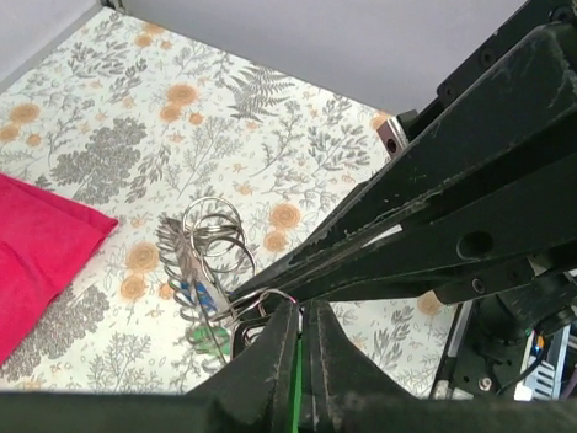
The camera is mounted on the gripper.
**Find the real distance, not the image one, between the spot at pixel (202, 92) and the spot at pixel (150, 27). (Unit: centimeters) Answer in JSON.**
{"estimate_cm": 17.9}

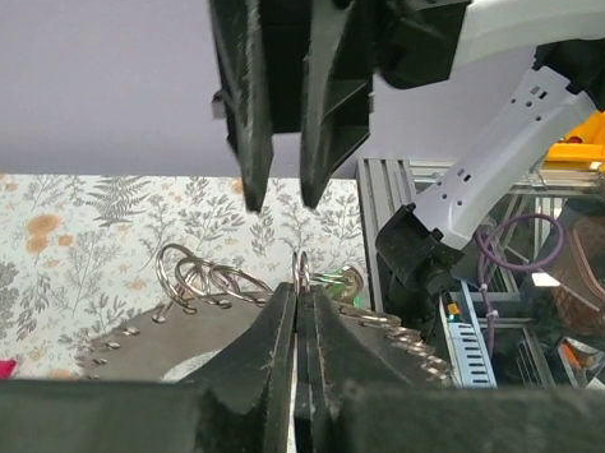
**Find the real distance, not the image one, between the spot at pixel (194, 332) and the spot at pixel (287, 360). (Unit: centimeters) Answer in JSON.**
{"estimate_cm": 6.9}

